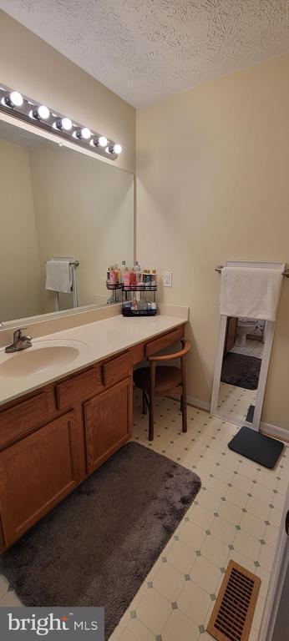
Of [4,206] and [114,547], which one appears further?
[4,206]

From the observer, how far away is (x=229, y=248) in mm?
1811

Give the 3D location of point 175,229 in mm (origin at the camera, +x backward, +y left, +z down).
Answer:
(-2016, -244, -713)

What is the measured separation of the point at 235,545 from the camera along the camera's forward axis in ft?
3.88

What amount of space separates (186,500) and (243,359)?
108 cm

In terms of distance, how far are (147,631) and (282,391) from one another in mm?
1431

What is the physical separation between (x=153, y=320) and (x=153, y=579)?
1.46 m

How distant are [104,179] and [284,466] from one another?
233cm

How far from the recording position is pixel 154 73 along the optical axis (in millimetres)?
1617

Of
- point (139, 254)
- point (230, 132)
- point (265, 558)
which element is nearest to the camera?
point (265, 558)

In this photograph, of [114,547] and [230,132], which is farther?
[230,132]

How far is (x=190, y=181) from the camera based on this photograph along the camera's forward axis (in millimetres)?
1882

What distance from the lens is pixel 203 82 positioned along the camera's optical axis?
170 cm

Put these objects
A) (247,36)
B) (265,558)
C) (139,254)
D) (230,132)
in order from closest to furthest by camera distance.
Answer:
(265,558) < (247,36) < (230,132) < (139,254)

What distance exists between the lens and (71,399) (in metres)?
1.22

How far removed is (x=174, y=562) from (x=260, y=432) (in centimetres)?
110

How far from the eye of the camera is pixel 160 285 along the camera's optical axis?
7.23 ft

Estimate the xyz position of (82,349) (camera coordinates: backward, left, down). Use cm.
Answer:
(-142, 34, 16)

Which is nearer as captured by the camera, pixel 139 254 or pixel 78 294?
pixel 78 294

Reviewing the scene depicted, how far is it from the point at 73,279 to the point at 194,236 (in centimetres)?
94

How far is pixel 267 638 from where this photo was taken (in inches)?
26.6

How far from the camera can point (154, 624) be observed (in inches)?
36.8

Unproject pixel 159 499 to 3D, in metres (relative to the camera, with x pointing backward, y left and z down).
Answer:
(-1.39, -0.08, 0.97)
